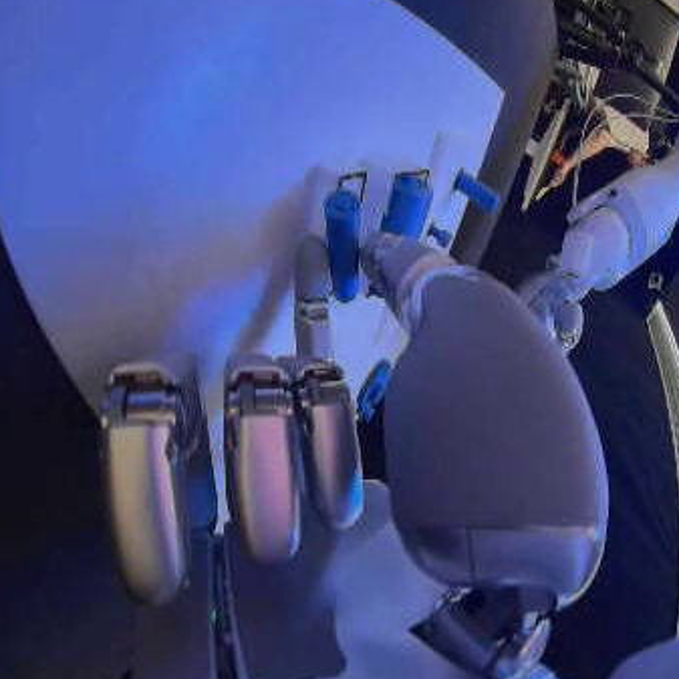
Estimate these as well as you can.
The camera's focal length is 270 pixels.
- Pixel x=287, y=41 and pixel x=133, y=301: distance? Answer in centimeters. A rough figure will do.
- The distance is about 9 cm.
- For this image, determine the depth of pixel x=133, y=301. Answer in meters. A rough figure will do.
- About 0.08 m.
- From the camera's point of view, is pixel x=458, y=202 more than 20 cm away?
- Yes
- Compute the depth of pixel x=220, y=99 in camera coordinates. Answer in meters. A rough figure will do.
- The camera is 0.07 m from pixel x=220, y=99.
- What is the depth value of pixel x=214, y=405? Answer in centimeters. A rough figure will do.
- Depth: 14 cm.
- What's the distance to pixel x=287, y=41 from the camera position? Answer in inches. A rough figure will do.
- The depth is 3 in.
